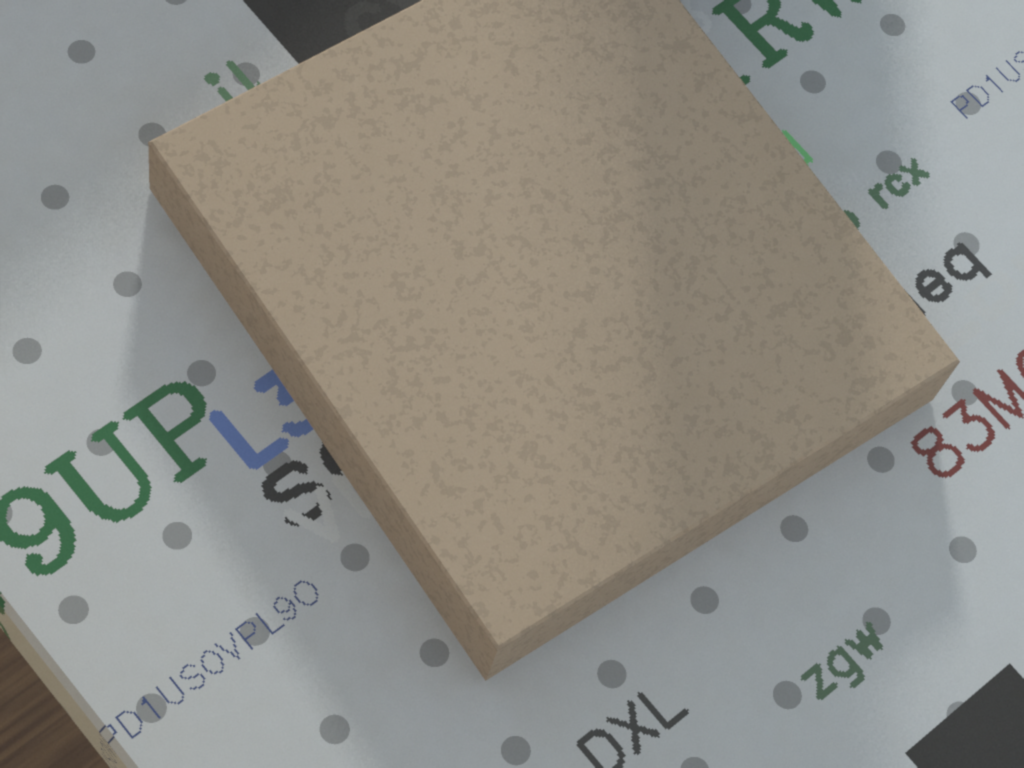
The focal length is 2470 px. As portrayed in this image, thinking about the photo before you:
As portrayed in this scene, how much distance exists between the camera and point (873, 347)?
0.67m

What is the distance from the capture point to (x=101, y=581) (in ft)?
2.12

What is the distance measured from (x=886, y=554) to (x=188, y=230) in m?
0.21

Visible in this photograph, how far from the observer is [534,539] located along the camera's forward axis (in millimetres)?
636

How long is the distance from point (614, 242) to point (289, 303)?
3.57 inches

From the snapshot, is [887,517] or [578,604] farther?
[887,517]

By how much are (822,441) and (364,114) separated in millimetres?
154

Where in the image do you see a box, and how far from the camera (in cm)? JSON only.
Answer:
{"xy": [545, 295], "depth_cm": 66.4}

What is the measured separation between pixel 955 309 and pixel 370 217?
0.568 feet

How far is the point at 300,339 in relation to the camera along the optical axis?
651 millimetres

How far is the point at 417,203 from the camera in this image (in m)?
0.67

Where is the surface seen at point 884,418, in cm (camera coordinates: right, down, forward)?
(10.2, 0.9, 67.6)

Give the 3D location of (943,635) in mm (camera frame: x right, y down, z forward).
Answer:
(117, 68, 671)

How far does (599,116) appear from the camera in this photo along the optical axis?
2.258ft

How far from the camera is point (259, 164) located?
0.67m

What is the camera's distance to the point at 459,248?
2.188 ft

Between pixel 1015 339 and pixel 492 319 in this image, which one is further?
pixel 1015 339
